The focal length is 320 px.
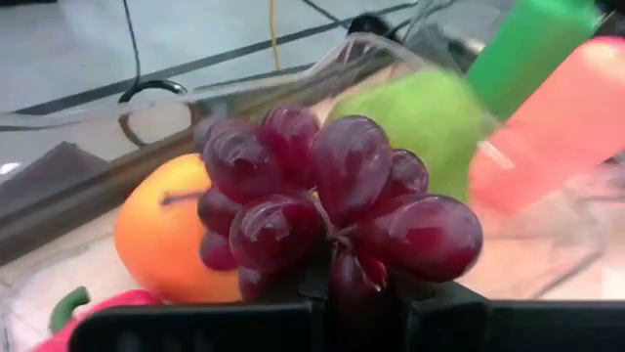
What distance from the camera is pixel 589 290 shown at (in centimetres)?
25.8

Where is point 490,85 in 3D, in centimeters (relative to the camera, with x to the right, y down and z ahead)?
(17.9, -9.5, 32.0)

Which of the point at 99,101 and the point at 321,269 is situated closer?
the point at 321,269

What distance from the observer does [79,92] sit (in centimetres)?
131.9

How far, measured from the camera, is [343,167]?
8.2 centimetres

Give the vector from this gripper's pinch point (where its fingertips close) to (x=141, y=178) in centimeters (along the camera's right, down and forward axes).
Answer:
(-12.2, -1.9, 9.2)

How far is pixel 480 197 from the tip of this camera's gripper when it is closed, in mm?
235

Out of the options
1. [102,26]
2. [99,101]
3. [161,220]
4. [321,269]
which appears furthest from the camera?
[102,26]

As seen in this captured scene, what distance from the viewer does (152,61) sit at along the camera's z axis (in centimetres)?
155.8

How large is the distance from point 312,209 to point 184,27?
6.820 feet

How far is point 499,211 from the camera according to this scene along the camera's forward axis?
0.943ft

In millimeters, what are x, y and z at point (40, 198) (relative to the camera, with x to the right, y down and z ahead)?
(-154, 11, 175)

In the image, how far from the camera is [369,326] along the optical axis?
0.071 m

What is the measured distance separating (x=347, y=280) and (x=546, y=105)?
0.811 feet

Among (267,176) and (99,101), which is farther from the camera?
(99,101)

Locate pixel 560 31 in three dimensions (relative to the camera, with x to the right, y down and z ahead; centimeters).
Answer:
(20.5, -12.3, 26.2)

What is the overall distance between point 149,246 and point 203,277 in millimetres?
27

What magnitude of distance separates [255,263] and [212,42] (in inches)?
77.70

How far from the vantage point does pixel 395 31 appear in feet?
1.287

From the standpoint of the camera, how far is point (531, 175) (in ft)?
0.847

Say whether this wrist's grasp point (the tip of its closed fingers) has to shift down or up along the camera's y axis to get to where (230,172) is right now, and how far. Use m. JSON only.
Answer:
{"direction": "up", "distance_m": 0.021}

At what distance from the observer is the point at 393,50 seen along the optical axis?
0.393 m

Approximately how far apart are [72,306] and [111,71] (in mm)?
1623

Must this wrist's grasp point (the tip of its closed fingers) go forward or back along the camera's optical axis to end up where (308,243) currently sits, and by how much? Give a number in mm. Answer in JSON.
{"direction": "back", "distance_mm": 27}

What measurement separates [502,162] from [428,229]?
24.7 centimetres

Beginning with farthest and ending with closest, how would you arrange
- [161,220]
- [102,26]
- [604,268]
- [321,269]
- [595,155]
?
[102,26] → [604,268] → [595,155] → [161,220] → [321,269]

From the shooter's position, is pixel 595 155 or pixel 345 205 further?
pixel 595 155
